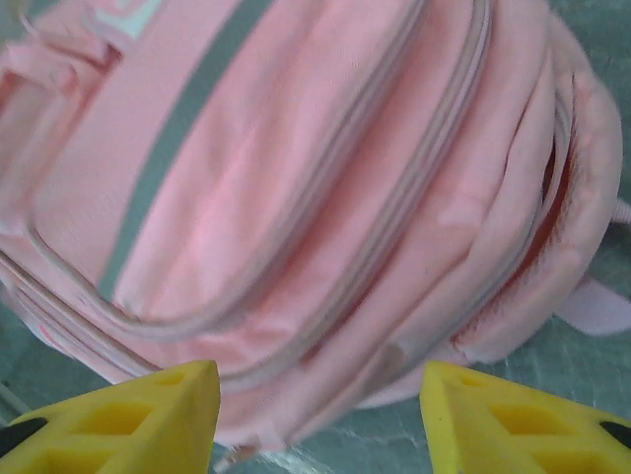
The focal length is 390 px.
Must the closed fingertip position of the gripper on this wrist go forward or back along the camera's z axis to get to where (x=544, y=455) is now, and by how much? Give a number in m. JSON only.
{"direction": "back", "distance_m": 0.036}

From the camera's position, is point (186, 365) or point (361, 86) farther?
point (361, 86)

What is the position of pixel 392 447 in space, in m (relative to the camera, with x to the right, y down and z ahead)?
(0.040, 0.117, 0.209)

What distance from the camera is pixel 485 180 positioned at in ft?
0.50

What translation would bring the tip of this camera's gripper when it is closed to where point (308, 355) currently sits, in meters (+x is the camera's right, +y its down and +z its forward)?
(-0.005, 0.015, 0.065)

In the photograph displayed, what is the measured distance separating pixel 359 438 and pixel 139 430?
0.18 metres

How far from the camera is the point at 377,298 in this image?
0.514 feet

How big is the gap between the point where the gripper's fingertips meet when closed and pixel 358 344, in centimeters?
6.4

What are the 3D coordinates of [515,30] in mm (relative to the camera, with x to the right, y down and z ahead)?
(78, -81, 153)

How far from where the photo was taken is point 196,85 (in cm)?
16.7

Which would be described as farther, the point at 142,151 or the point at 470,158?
the point at 142,151

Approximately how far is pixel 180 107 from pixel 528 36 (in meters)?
0.15

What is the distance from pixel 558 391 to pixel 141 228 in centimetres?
20.8

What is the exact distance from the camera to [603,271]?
192 mm

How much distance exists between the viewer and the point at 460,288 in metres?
0.15

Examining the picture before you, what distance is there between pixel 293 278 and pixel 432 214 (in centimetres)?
6.2

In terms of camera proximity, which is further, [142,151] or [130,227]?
[142,151]

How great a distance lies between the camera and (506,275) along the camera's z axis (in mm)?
150

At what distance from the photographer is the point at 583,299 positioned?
0.19m

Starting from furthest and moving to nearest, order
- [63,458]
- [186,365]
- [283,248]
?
[283,248]
[186,365]
[63,458]

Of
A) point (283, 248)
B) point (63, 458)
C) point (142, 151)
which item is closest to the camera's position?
point (63, 458)

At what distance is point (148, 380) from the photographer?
78 mm

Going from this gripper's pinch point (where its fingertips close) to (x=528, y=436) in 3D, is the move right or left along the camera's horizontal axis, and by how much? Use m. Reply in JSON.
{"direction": "right", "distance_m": 0.032}

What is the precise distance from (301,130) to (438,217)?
6.5 cm

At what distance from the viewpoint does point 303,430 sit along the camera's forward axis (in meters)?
0.16

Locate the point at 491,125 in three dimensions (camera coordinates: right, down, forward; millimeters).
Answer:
(69, -43, 154)

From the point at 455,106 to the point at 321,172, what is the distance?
0.06m
